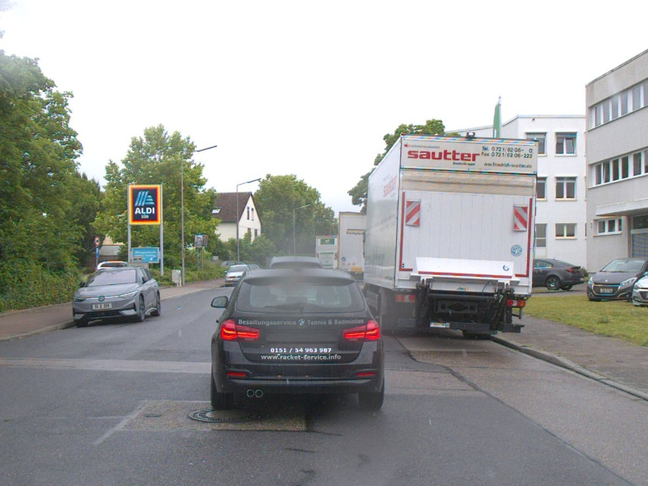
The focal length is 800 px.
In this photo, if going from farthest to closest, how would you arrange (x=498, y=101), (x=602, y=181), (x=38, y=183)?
(x=602, y=181)
(x=498, y=101)
(x=38, y=183)

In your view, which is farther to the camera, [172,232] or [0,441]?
[172,232]

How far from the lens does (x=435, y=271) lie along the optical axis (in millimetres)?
14708

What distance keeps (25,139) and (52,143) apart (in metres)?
2.17

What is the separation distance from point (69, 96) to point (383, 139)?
135 feet

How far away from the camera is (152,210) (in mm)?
51279

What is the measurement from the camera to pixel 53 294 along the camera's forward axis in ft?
92.1

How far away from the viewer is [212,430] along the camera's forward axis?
7.25 m

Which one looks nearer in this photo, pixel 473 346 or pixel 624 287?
pixel 473 346

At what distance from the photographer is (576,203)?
6788 cm

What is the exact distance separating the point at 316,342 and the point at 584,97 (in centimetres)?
5105

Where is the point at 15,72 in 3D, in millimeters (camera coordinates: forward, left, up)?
(21202, 8252, 4360)

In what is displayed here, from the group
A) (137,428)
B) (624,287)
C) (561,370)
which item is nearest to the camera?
(137,428)

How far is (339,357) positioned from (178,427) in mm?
1606

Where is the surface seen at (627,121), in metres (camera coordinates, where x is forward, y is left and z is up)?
(48.04, -17.90, 6.83)

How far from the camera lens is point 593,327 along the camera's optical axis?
17.8 meters

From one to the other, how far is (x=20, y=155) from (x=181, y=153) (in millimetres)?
37239

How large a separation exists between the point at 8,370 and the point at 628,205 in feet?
127

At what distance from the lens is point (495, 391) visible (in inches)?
388

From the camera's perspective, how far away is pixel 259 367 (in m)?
7.31

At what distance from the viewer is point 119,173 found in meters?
61.7

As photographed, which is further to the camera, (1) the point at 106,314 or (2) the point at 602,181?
(2) the point at 602,181

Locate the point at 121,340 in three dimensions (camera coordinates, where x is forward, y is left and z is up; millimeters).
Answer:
(16094, 4122, -1893)
